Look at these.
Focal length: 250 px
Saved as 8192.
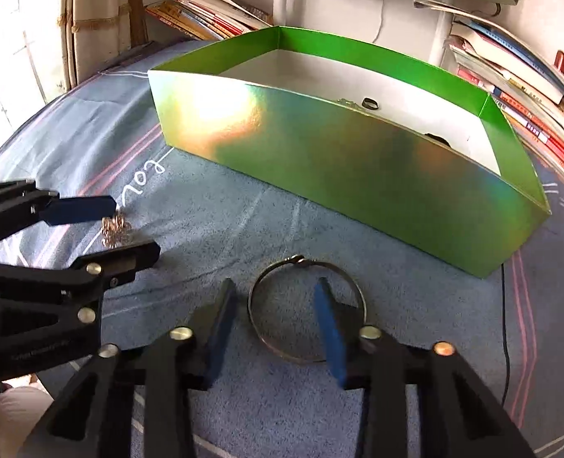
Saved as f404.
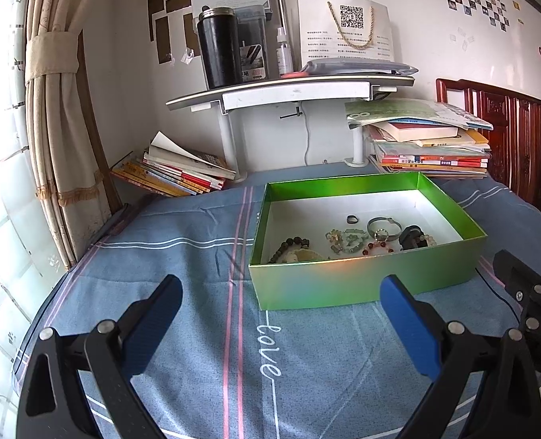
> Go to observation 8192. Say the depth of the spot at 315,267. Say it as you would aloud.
Six inches
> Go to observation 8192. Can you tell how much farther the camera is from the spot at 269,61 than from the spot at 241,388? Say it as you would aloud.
Seven inches
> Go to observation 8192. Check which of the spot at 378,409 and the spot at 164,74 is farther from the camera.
The spot at 164,74
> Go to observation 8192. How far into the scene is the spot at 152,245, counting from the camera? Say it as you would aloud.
Five inches
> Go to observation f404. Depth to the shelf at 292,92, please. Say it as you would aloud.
Fourteen inches
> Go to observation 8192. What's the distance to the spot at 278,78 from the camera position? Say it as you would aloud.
Eleven inches
